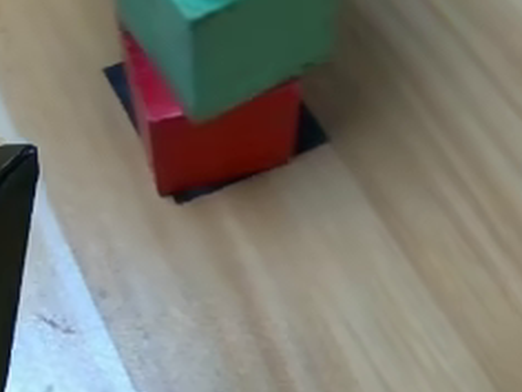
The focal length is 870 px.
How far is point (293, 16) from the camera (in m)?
0.196
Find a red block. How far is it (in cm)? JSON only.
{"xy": [251, 138], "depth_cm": 23.4}
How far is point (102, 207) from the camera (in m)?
0.243
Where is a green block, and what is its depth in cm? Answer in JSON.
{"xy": [231, 38], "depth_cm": 19.1}
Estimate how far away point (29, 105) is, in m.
0.263
